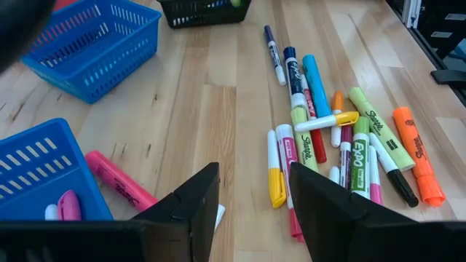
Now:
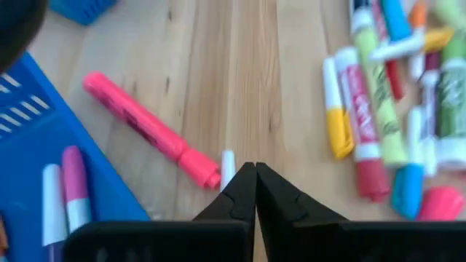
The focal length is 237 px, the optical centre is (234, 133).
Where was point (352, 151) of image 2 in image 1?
[285, 201]
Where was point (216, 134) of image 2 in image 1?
hidden
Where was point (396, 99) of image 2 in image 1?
[319, 162]
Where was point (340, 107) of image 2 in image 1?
[278, 167]
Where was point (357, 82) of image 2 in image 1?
[290, 148]
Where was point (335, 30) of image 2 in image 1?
[279, 109]
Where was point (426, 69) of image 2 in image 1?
[343, 139]
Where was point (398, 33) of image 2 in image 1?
[321, 112]
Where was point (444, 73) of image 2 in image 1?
[354, 142]
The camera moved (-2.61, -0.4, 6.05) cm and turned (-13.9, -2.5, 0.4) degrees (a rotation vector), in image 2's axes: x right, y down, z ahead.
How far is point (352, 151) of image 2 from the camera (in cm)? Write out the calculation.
Match in image 1: (285, 201)
Lens distortion: small
With the camera's turn undone = (285, 201) rotated by (13.9, 2.5, -0.4) degrees = (294, 142)
Shift in x = 294 - 352 = -58 px
Pixels from centre = 294 - 234 = 60 px
Depth = (focal length * move right - pixels from centre * move ahead) / shift = (237 * (-2.61) - 60 * 6.05) / (-58) = (-618.57 - 363) / (-58) = -981.57 / (-58) = 16.9 cm
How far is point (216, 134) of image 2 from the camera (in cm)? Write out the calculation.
Match in image 1: hidden, so can't triangulate
Estimated depth: about 17.8 cm
